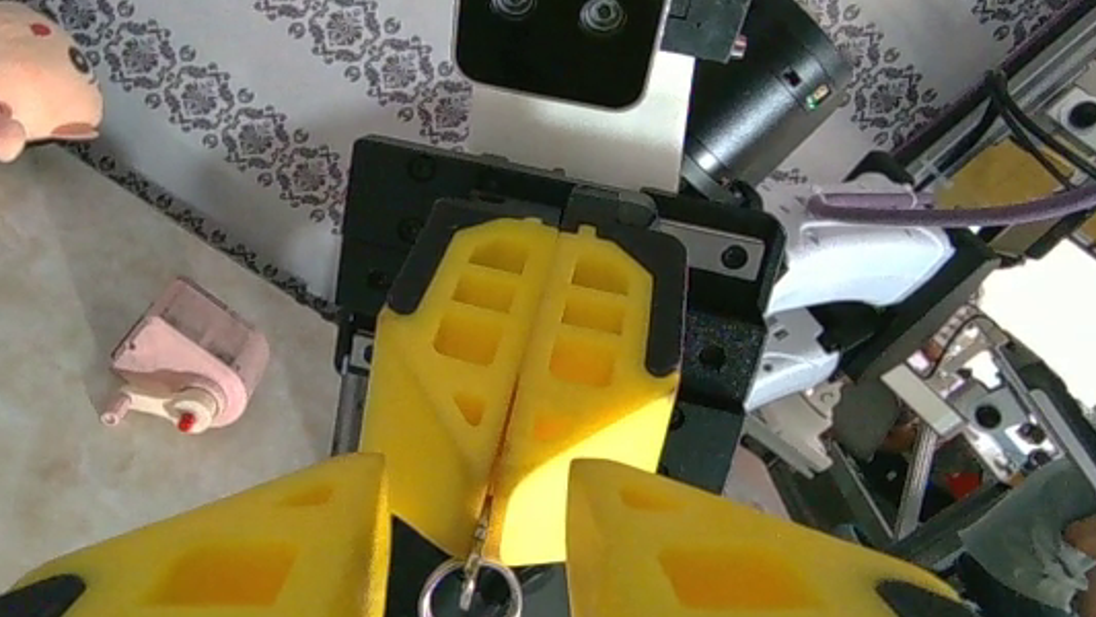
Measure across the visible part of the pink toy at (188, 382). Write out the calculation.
True span ≈ 8.6 cm
Edge pixels: (128, 336), (235, 419)
Span in pixels = √((235 - 128)² + (419 - 336)²) = 135 px
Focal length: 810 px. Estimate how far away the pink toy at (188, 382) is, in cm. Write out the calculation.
Distance from the camera = focal length · true span / span in pixels = 810 · 8.6 / 135 = 51.6 cm
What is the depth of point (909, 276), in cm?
44.5
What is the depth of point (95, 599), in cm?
6.1
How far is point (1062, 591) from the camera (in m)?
2.17
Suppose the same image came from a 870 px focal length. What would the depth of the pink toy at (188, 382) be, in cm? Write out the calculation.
Distance from the camera = focal length · true span / span in pixels = 870 · 8.6 / 135 = 55.4 cm
